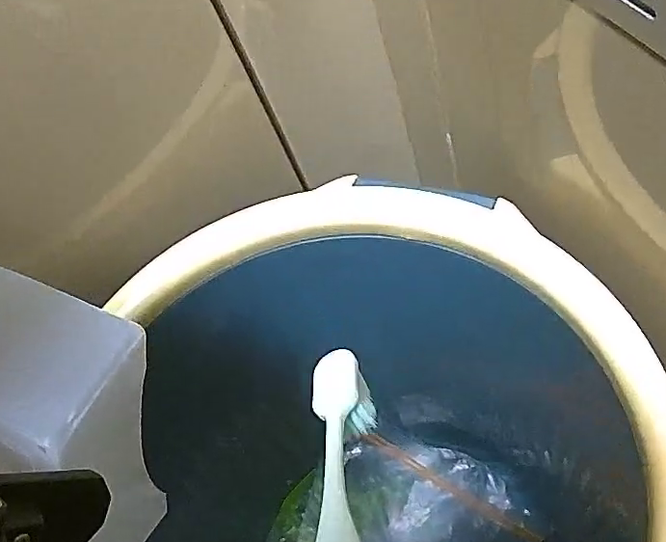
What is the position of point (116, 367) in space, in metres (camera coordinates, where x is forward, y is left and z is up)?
(0.166, 0.052, -0.022)

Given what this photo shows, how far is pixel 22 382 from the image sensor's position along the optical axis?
15.9cm

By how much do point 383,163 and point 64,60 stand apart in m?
0.213

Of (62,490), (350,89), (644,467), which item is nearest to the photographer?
(62,490)

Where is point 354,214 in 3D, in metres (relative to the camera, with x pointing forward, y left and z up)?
(0.327, -0.009, 0.026)

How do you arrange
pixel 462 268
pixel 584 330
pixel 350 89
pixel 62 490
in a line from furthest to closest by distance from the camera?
pixel 350 89 → pixel 462 268 → pixel 584 330 → pixel 62 490

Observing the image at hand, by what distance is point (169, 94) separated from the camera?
0.310 metres

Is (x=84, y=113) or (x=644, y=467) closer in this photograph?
(x=644, y=467)

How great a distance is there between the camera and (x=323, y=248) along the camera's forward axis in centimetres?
33.9

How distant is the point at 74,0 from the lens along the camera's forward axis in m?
0.251

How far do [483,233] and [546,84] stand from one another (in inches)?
2.97

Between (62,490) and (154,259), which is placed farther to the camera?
(154,259)

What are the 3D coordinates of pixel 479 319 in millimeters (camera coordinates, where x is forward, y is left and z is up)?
(344, -70, -22)

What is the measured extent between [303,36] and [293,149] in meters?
0.067

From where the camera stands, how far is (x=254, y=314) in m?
0.369

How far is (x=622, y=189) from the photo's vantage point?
258 mm

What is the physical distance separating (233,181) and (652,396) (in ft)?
0.747

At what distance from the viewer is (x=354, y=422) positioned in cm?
18.8

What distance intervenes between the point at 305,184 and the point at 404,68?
8.8 cm

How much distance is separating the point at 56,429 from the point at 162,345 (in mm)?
194

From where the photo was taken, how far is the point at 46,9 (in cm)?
24.6

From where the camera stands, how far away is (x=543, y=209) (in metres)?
0.328
